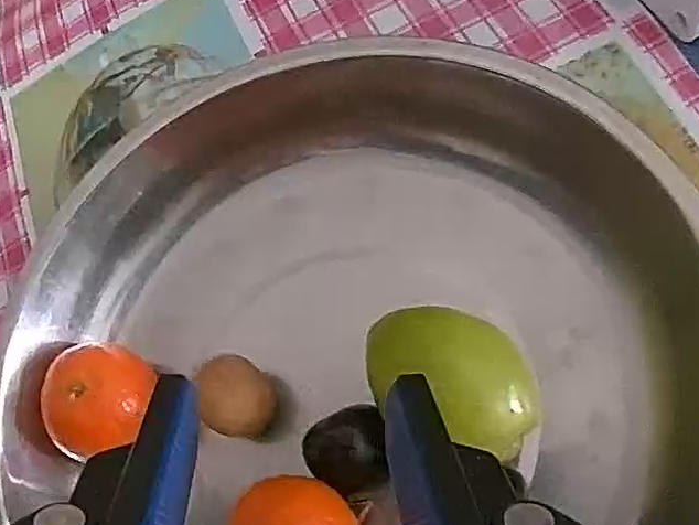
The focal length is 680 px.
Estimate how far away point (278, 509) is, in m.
0.164
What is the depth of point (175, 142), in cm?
22.6
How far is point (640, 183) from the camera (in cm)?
16.9
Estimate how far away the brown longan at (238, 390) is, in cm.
21.1
